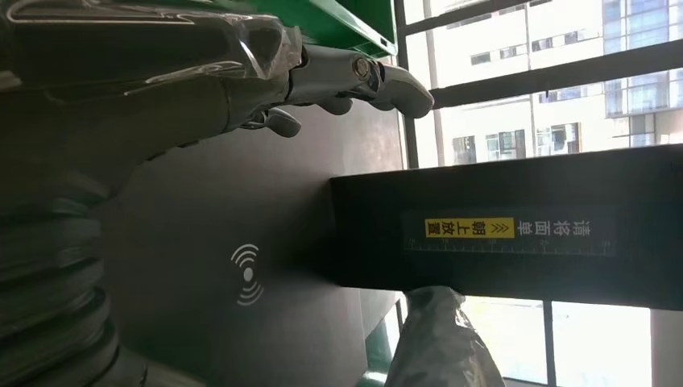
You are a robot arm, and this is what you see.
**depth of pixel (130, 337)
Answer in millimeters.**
200 mm

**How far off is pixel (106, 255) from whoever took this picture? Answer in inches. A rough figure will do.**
8 in

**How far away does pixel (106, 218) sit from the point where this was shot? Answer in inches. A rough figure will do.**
8 in

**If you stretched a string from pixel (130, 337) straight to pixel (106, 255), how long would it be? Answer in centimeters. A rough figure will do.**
5 cm

